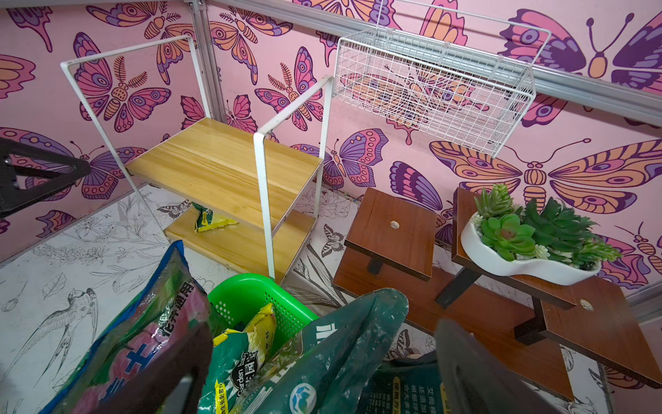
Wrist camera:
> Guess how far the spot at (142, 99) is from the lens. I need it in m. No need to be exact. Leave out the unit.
0.62
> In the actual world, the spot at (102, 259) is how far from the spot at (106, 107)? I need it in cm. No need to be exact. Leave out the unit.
34
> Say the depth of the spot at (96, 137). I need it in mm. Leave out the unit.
570
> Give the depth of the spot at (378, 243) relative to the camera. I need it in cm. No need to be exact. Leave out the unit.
41
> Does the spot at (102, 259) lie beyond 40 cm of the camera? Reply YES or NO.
YES.
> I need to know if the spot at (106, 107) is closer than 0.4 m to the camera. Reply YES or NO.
NO.
